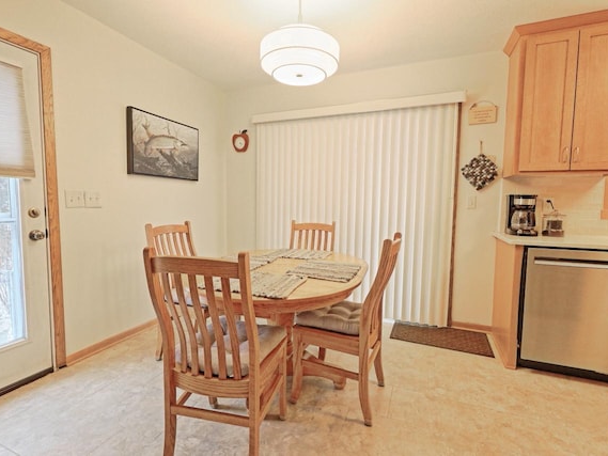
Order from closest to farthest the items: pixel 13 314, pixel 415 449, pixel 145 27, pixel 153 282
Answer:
pixel 153 282, pixel 415 449, pixel 13 314, pixel 145 27

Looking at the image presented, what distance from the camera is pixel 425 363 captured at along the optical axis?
224 cm

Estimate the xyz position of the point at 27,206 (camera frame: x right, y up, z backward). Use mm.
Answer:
(-1641, 127, -1863)

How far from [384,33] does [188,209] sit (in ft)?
7.53

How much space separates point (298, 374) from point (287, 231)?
184cm

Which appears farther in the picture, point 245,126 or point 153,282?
point 245,126

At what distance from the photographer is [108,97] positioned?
2.32 m

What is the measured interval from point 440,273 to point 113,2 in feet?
10.3

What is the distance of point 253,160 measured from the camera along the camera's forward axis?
3.53 metres

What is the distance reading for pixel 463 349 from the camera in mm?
2455

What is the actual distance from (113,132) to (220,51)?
1.09 metres

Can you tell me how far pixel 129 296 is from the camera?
2.58 meters

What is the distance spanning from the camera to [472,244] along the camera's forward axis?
278cm

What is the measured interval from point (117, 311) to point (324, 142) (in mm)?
2344

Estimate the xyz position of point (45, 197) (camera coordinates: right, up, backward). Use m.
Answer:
(-1.60, 0.19, -1.95)

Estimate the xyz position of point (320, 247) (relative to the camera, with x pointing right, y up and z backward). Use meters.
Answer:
(0.14, -0.16, -2.73)

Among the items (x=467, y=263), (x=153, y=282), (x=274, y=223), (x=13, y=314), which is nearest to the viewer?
(x=153, y=282)

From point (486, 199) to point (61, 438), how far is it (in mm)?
3192

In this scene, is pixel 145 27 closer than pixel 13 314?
No

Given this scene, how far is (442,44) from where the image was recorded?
2.50 m

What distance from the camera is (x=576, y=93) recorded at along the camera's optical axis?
7.05ft

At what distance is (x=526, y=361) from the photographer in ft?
7.10

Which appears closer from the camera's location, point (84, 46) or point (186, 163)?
point (84, 46)
